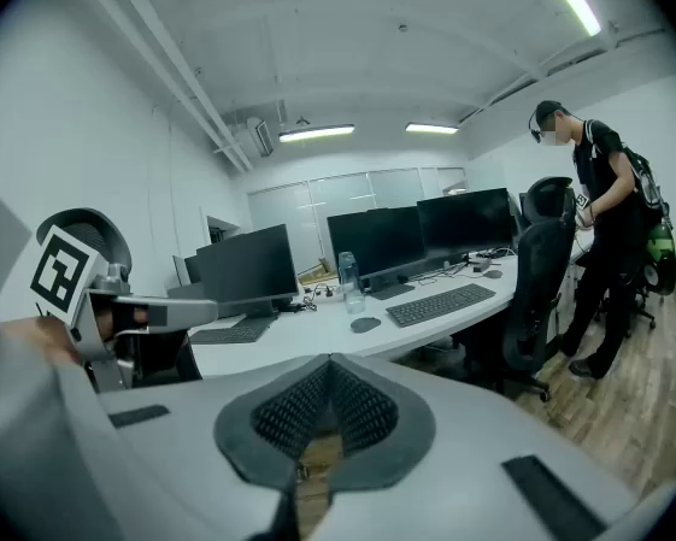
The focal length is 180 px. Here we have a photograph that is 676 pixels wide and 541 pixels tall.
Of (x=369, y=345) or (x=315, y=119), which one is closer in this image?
(x=369, y=345)

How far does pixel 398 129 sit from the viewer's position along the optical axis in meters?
3.23

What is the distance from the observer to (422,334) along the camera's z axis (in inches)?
19.58

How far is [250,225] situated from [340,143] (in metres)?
2.37

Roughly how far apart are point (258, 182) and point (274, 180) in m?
0.30

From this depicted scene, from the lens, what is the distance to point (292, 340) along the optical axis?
60.7cm

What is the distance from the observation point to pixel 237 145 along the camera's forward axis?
2.16m

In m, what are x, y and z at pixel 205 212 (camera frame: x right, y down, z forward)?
(-1.670, -0.730, 1.923)

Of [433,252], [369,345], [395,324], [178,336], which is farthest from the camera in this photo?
[433,252]

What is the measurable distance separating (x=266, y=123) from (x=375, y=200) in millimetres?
2531

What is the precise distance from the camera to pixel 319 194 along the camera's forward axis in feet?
10.57

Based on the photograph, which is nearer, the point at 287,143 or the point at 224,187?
the point at 224,187

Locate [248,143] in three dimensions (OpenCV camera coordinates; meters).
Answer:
(-1.491, -2.137, 2.497)

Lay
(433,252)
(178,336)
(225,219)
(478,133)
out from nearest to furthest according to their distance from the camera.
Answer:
(178,336) < (433,252) < (225,219) < (478,133)

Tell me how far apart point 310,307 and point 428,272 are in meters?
0.77

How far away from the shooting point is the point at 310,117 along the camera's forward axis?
2966 millimetres

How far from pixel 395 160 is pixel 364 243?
11.223 ft

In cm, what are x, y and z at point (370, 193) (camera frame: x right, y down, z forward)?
(63.5, -149.3, 333.7)

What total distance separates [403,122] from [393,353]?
458.7cm

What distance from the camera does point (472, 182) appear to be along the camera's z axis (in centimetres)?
350.9

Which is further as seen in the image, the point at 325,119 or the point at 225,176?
the point at 325,119

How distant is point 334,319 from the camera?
72.9 centimetres

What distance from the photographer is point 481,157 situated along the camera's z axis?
3.09 metres
